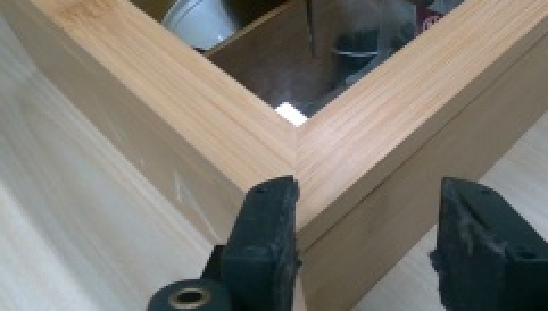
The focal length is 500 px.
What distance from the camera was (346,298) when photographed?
0.574 feet

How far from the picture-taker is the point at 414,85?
0.141 metres

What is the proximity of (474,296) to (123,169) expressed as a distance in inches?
8.01

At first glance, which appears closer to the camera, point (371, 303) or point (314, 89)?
point (371, 303)

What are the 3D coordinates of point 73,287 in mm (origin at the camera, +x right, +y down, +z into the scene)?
(-83, 55, 212)

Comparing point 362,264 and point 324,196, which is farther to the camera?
point 362,264

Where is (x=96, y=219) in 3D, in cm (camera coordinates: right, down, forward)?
(-8.0, 2.9, 23.2)

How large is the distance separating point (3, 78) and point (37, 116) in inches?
1.74

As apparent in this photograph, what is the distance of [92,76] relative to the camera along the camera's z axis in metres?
0.185

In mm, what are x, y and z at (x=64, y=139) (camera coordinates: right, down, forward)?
(-106, -8, 266)

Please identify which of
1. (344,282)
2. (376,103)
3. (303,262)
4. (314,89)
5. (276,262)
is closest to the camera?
(276,262)

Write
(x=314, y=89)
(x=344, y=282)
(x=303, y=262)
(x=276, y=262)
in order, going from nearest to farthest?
(x=276, y=262), (x=303, y=262), (x=344, y=282), (x=314, y=89)

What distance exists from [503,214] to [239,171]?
68 millimetres

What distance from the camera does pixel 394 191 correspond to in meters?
0.144

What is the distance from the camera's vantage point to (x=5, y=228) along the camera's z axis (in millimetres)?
235

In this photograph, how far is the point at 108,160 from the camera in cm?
25.3

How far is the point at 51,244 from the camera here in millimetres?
227

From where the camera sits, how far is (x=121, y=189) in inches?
9.48

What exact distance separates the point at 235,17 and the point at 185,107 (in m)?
0.078

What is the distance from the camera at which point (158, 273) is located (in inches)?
8.29

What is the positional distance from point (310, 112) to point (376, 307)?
3.70 inches

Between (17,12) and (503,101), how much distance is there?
0.675ft
